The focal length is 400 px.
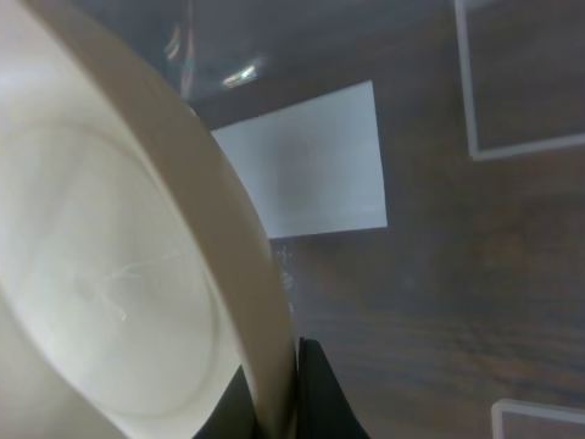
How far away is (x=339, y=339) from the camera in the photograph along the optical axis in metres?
0.210

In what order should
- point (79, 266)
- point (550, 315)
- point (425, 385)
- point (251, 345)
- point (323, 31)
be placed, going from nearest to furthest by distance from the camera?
point (251, 345) → point (79, 266) → point (550, 315) → point (425, 385) → point (323, 31)

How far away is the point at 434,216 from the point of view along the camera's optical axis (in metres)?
0.187

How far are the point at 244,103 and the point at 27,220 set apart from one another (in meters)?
0.143

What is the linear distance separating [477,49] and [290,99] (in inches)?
3.82

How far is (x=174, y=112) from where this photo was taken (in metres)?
0.080

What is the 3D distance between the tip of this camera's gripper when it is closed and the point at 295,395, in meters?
0.016

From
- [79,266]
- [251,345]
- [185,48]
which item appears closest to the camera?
[251,345]

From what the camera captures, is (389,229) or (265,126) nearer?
(389,229)

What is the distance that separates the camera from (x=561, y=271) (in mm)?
161

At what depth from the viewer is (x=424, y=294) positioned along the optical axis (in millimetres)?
189

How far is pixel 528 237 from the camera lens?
168 mm

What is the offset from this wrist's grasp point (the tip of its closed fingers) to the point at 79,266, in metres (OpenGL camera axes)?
(-0.072, 0.017, -0.045)

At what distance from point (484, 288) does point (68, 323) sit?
0.571 ft

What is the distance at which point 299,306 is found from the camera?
223 mm

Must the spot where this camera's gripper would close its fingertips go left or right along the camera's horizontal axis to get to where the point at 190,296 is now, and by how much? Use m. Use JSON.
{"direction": "left", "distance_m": 0.027}

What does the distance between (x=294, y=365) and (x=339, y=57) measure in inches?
6.89

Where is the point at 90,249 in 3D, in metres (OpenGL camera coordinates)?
(-0.070, -0.010, -0.134)

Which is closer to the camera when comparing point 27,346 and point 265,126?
point 27,346

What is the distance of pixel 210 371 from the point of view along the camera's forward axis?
128 mm

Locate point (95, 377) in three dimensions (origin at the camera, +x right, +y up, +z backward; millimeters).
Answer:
(-80, -64, -157)

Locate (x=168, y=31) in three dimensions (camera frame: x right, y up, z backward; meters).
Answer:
(-0.092, 0.139, -0.286)

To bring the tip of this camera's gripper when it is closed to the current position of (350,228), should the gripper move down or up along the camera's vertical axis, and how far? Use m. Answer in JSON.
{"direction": "up", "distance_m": 0.030}

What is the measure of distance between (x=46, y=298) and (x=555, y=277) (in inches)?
8.03

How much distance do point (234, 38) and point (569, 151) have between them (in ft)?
0.643

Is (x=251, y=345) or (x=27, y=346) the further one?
(x=27, y=346)

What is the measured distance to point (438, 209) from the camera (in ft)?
0.610
